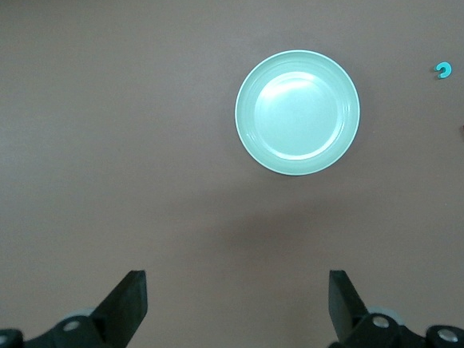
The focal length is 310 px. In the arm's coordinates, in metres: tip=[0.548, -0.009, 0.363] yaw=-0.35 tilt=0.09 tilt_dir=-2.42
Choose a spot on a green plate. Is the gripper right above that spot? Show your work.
Green plate: at (297, 114)
Where the gripper would land: (261, 162)
Offset right in the image ≈ 0.061 m
Offset up in the image ≈ 0.075 m
Image right, in the arm's axes = (cos(yaw), sin(yaw)) = (cos(-0.35), sin(-0.35)) = (0.939, -0.343)
Image up, in the arm's axes = (-sin(yaw), cos(yaw)) = (0.343, 0.939)
Move = offset right × image right + offset up × image up = 0.061 × (0.939, -0.343) + 0.075 × (0.343, 0.939) = (0.083, 0.050) m
Target = tip + move = (0.548, -0.009) + (0.083, 0.050) = (0.631, 0.041) m
Distance to move = √(0.083² + 0.050²) = 0.097 m
Lined up (within 0.02 m)? 0.097 ≥ 0.02, so no
